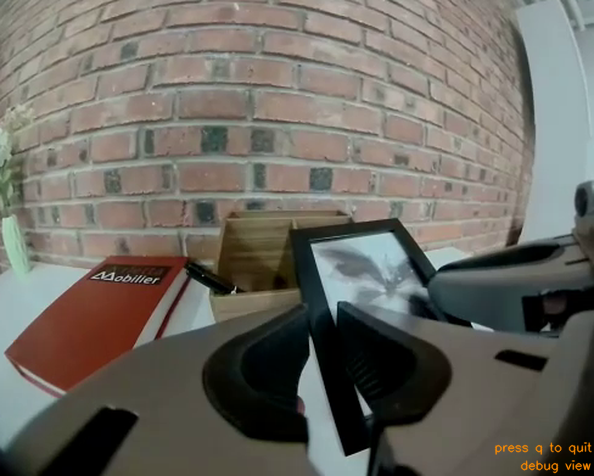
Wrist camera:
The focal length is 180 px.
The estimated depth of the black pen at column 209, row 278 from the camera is 15.9 centimetres.
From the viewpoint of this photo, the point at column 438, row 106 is 27.9 centimetres away.
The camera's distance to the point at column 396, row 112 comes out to 27.5 centimetres.
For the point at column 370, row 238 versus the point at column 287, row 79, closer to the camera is the point at column 370, row 238.
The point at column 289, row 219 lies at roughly 25.4 centimetres from the camera.
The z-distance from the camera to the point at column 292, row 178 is 29.2 centimetres.
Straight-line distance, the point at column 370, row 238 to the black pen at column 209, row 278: 14.3 centimetres.
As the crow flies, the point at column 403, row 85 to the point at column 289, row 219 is 35.4 centimetres.
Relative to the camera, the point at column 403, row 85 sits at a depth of 25.5 centimetres.
